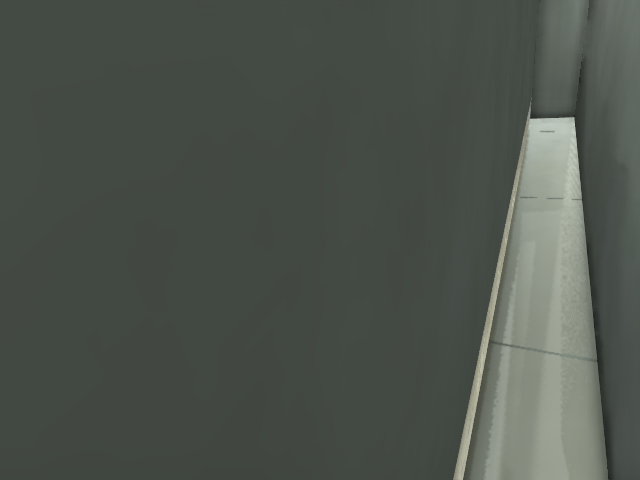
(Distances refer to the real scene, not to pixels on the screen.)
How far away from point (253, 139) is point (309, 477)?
0.325 feet

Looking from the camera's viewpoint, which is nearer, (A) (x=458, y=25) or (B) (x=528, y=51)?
(A) (x=458, y=25)

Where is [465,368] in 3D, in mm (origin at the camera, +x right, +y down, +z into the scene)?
(157, 139, 464)

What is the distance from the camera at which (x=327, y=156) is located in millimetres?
119

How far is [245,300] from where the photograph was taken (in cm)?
9.0

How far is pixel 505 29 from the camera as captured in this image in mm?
534

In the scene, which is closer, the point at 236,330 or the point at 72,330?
the point at 72,330

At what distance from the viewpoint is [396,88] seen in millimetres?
168

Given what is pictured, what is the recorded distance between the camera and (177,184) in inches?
2.76

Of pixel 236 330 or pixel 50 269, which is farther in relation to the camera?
pixel 236 330

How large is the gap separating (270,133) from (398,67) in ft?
0.316

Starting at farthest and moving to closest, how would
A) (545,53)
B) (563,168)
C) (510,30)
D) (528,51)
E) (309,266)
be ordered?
(545,53) > (563,168) > (528,51) > (510,30) > (309,266)

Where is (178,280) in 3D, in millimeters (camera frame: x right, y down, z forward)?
(-24, 7, 72)

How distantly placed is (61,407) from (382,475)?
179 mm

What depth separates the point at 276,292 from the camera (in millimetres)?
101

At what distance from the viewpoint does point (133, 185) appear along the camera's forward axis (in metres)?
0.062

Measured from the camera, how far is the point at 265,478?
104 millimetres

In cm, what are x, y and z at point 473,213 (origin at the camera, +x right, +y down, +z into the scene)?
(14.7, -2.5, 41.1)

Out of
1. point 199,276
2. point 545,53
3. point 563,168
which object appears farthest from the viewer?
point 545,53

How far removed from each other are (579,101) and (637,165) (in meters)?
1.207

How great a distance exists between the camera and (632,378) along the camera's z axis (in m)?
0.454

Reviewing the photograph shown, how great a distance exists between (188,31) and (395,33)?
0.371ft

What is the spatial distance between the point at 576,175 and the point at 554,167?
8.5 centimetres
